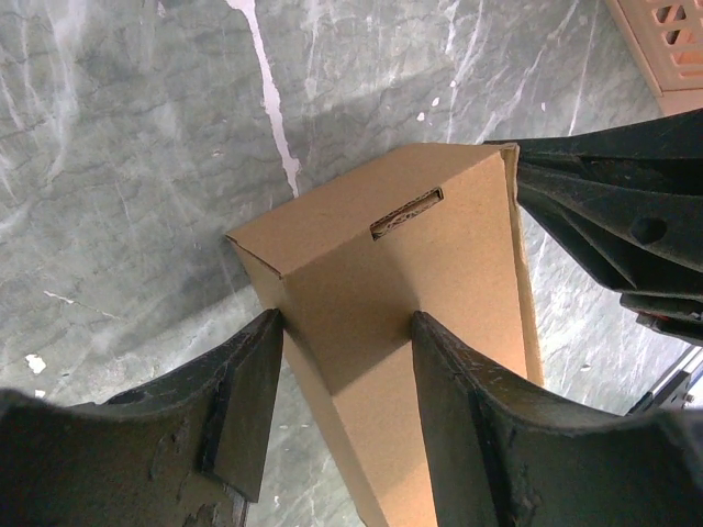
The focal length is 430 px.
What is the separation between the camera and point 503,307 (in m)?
0.175

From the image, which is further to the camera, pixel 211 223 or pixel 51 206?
pixel 211 223

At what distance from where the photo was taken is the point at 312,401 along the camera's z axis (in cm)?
17.9

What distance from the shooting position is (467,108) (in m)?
0.208

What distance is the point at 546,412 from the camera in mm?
66

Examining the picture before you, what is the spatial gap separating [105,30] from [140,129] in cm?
2.7

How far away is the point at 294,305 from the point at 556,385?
0.298m

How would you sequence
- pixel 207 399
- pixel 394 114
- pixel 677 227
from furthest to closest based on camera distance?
pixel 394 114, pixel 677 227, pixel 207 399

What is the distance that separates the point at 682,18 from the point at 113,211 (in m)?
0.309

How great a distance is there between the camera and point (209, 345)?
16.4cm

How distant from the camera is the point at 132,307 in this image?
145 millimetres

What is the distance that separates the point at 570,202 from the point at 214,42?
0.130 m

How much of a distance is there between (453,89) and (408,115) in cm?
3.0

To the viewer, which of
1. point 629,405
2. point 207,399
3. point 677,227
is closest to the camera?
point 207,399

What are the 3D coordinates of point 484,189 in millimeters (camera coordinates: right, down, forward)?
(47, -27, 150)

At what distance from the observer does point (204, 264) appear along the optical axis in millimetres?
155

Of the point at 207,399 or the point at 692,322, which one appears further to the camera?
the point at 692,322

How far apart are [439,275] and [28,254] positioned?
0.419ft

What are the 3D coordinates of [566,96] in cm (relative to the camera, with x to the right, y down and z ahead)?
(12.7, -10.0, 25.0)

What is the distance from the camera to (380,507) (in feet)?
0.550

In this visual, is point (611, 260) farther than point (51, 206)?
Yes

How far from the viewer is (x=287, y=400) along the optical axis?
192mm

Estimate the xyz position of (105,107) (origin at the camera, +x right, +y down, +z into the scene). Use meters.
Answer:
(-0.072, -0.047, 0.126)
